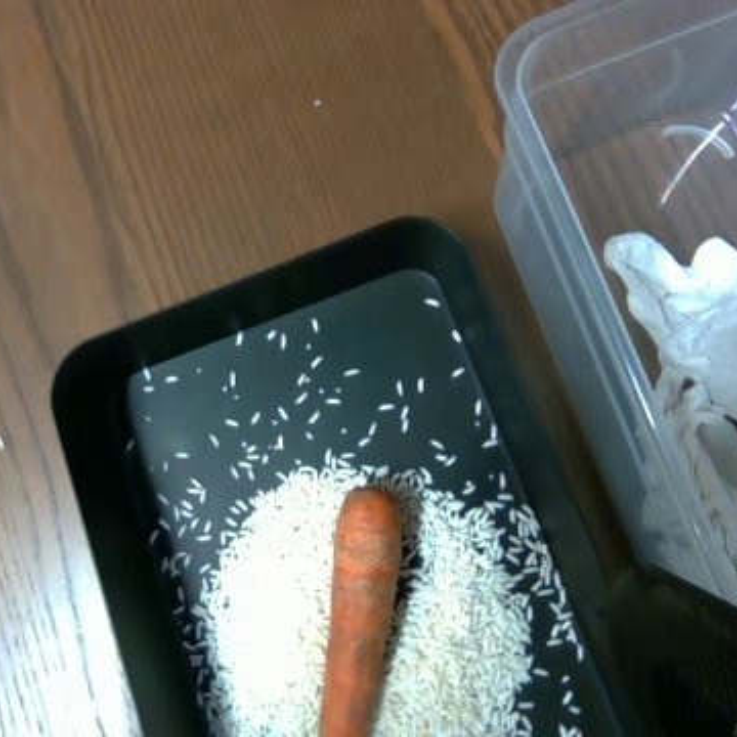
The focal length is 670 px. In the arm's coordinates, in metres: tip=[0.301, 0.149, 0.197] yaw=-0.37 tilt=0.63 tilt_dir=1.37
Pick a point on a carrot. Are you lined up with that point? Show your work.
Carrot: pixel (369, 535)
Going straight down, the gripper lands at: (341, 525)
Offset right in the picture ≈ 0.011 m
Offset up in the picture ≈ -0.004 m
Picture right, in the arm's axes = (cos(yaw), sin(yaw)) = (cos(-0.37), sin(-0.37)) = (0.932, -0.362)
Picture up, in the arm's axes = (-sin(yaw), cos(yaw)) = (0.362, 0.932)
Move = offset right × picture right + offset up × picture up = 0.011 × (0.932, -0.362) + (-0.004) × (0.362, 0.932) = (0.009, -0.008) m
New position = tip + move = (0.301, 0.149) + (0.009, -0.008) = (0.310, 0.141) m
Distance to move = √(0.009² + (-0.008)²) = 0.012 m
Lined up (within 0.02 m)? 0.012 < 0.02, so yes
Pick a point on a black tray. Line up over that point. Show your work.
Black tray: pixel (355, 285)
Going straight down, the gripper lands at: (341, 525)
Offset right in the picture ≈ 0.006 m
Offset up in the picture ≈ 0.106 m
Picture right, in the arm's axes = (cos(yaw), sin(yaw)) = (cos(-0.37), sin(-0.37)) = (0.932, -0.362)
Picture up, in the arm's axes = (-sin(yaw), cos(yaw)) = (0.362, 0.932)
Move = offset right × picture right + offset up × picture up = 0.006 × (0.932, -0.362) + 0.106 × (0.362, 0.932) = (0.044, 0.097) m
New position = tip + move = (0.301, 0.149) + (0.044, 0.097) = (0.345, 0.246) m
Distance to move = √(0.044² + 0.097²) = 0.107 m
Lined up already (within 0.02 m)? 0.107 ≥ 0.02, so no
